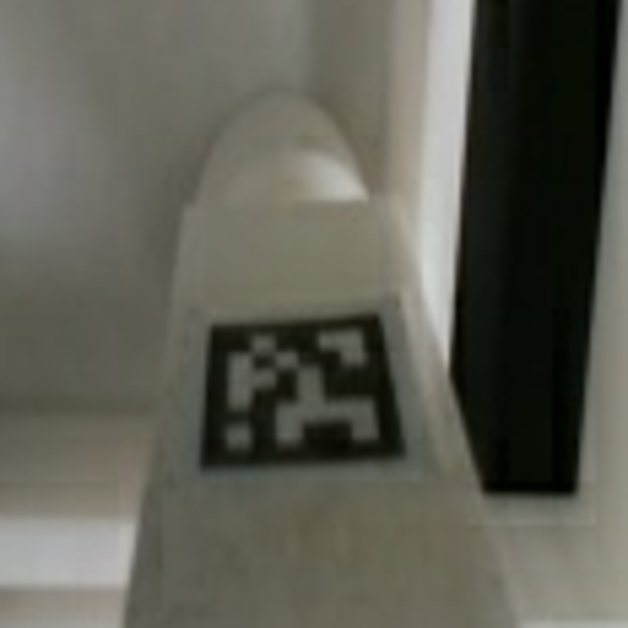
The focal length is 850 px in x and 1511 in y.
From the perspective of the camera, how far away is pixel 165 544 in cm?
7.5

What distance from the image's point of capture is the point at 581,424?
0.587 ft

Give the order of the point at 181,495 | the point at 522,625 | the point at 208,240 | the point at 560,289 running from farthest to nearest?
the point at 560,289, the point at 522,625, the point at 208,240, the point at 181,495

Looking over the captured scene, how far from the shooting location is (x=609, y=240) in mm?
170

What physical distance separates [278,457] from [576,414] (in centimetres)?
11.1

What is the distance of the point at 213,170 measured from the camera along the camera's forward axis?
5.96 inches

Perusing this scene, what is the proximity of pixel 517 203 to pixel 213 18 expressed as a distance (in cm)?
6.3

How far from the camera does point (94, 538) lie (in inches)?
5.53

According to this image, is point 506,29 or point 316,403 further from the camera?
point 506,29

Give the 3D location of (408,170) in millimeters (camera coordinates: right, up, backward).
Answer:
(16, 14, -144)

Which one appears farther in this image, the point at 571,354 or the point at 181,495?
the point at 571,354

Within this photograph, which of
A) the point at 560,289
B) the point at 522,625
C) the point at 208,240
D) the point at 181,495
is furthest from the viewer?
the point at 560,289

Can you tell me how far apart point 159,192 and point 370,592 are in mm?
96

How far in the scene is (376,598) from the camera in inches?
2.76

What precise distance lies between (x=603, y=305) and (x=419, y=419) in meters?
0.097

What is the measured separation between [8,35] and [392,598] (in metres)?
0.108

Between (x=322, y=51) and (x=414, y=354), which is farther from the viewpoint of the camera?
(x=322, y=51)

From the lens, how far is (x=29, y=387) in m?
0.161

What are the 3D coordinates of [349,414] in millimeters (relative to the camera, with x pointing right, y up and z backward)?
(4, -6, -88)

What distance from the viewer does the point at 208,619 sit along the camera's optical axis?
69 mm

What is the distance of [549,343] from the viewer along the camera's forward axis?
175 millimetres

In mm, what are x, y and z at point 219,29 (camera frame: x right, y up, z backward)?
(-17, 29, -154)
